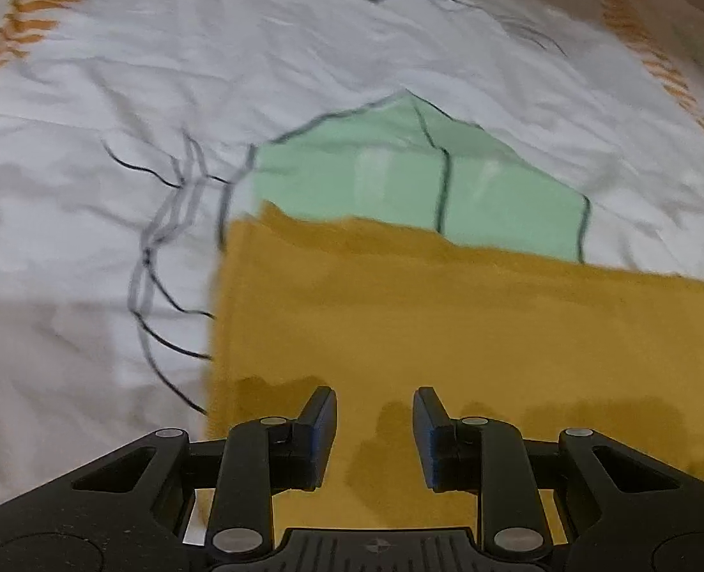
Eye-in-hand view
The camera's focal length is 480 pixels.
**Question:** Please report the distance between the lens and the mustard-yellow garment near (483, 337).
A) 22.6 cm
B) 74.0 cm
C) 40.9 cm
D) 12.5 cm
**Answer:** A) 22.6 cm

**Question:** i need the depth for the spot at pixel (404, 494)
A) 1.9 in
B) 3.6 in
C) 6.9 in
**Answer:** C) 6.9 in

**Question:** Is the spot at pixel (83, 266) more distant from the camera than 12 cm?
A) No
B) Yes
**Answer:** B) Yes

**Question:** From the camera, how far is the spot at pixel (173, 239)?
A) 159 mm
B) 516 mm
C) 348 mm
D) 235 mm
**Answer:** D) 235 mm

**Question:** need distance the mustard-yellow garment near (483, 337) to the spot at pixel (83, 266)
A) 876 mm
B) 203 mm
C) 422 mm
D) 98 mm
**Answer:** B) 203 mm

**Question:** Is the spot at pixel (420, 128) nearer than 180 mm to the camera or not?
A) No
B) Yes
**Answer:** A) No

